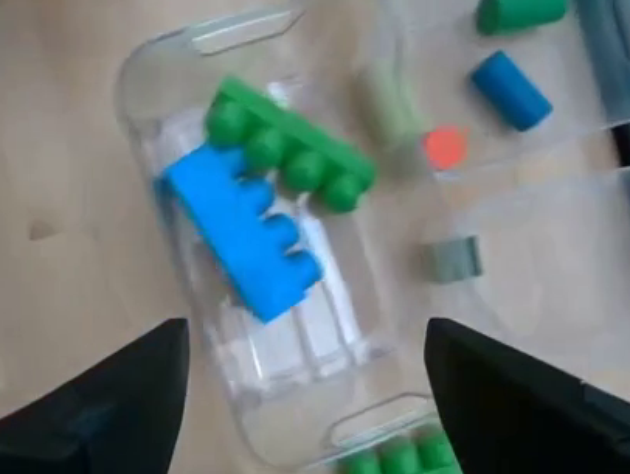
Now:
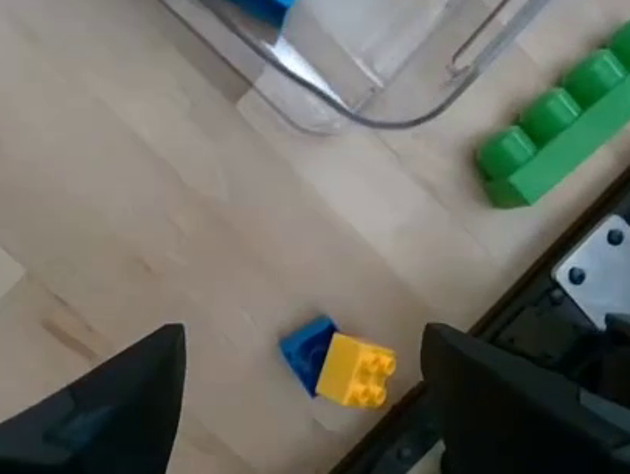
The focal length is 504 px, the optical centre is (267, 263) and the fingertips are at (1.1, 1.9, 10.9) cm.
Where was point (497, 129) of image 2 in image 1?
[366, 455]
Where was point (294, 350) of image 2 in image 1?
out of view
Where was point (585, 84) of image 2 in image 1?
[429, 454]
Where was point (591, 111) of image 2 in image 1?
out of view
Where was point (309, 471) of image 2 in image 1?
out of view
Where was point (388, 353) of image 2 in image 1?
out of view
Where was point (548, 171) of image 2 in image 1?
out of view
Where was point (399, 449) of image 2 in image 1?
out of view
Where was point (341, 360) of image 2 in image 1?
out of view
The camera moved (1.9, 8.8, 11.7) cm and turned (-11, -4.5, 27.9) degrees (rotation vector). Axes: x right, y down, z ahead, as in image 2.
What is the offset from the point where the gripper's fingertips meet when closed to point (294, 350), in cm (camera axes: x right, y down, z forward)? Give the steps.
Match in image 1: out of view, so can't triangulate
Depth by eye ≈ 27.1 cm
Right of the camera = (x − centre x) × depth / focal length = (294 − 267) × 27.1 / 504 = 1.5 cm
Down from the camera = (y − centre y) × depth / focal length = (350 − 263) × 27.1 / 504 = 4.7 cm
Offset = (right, down, depth) − fingertips = (1.5, 4.7, 27.1) − (1.1, 1.9, 10.9) = (0.4, 2.8, 16.2) cm
Between the fingers? no
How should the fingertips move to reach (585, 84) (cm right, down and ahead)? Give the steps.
Match in image 1: (429, 454)
Lens distortion: small
Without the rotation = (429, 454) rotated by (11, 4.5, -27.9) degrees = (514, 253)
Parallax in y = 253 − 84 = 169 px
Pixels from centre = 253 − 263 = -10 px
Depth = (focal length × move down − pixels from centre × move ahead) / parallax = (504 × 8.8 − (-10) × 11.7) / 169 = (4435.2 − (-117)) / 169 = 4552.2 / 169 = 26.9 cm
Right of the camera ≈ 17.2 cm
Down from the camera ≈ -9.7 cm
Offset = (right, down, depth) − fingertips = (17.2, -9.7, 26.9) − (1.1, 1.9, 10.9) = (16.1, -11.6, 16.0) cm
Between the fingers? no
